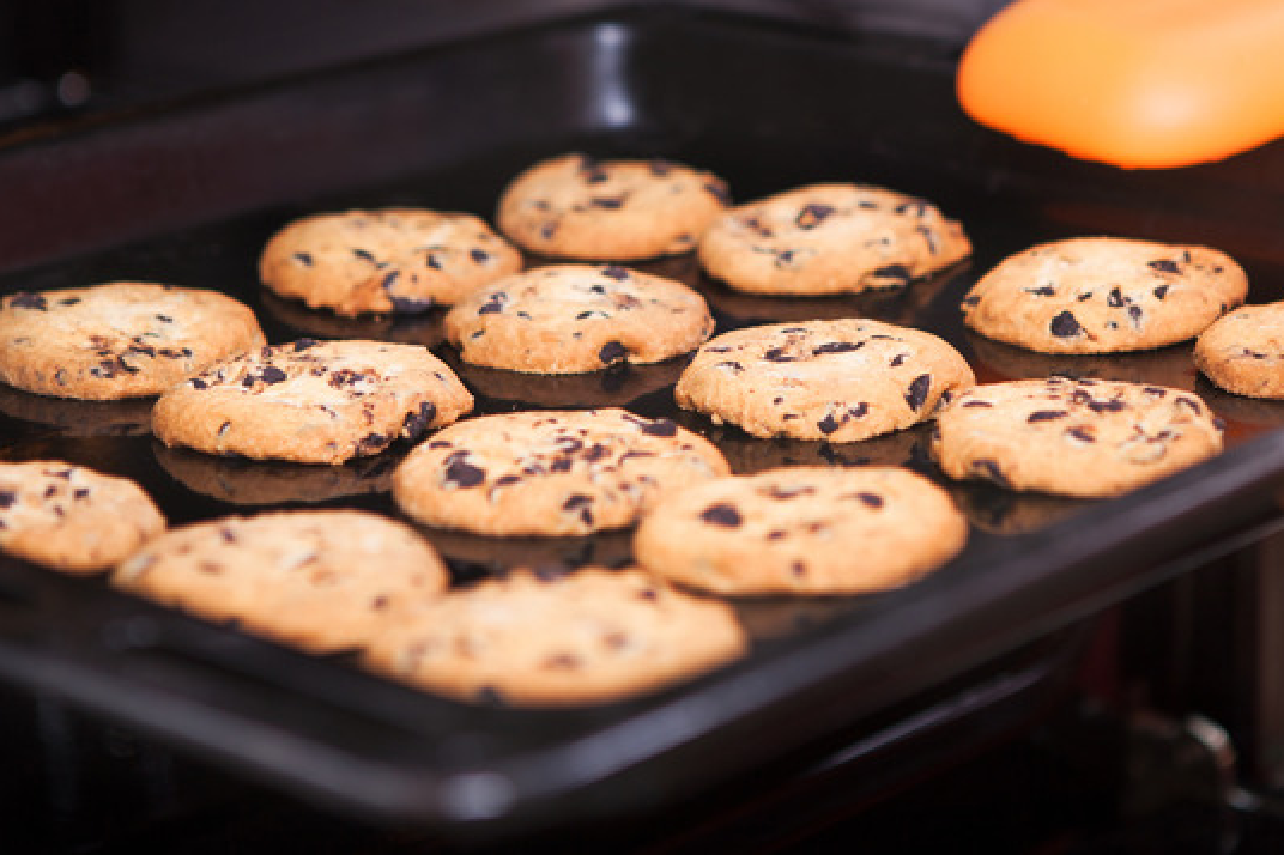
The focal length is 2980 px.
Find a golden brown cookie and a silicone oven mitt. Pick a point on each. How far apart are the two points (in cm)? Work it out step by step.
Golden brown cookie: pixel (559, 640), depth ≈ 54.1 cm
Silicone oven mitt: pixel (1227, 49), depth ≈ 72.4 cm
Offset in the image plane ≈ 19.3 cm
Depth offset = 72.4 - 54.1 = 18.3 cm
Distance = sqrt(offset in the image plane^2 + depth offset^2) = sqrt(19.3^2 + 18.3^2) = 26.6 cm
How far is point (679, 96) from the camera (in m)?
0.873
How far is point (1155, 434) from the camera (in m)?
0.635
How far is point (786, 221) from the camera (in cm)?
77.0
